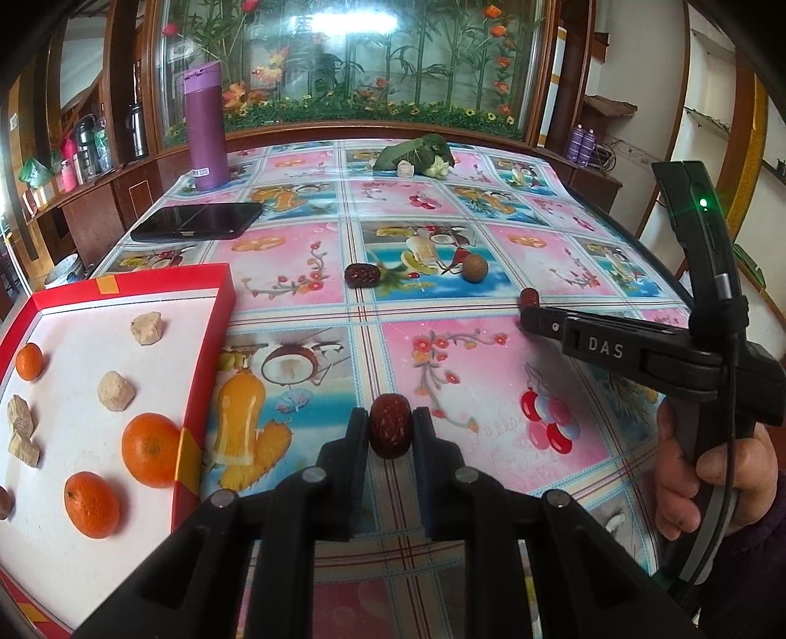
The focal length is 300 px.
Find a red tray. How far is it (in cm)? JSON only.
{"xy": [206, 373], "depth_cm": 13.9}
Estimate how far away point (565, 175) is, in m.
1.13
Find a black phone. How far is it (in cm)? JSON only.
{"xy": [196, 221], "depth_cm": 26.9}
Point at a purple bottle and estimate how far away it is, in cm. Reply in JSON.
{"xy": [205, 128], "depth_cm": 30.9}
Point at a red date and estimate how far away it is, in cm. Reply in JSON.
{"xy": [390, 426], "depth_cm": 11.2}
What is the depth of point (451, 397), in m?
0.16
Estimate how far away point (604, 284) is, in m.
0.27
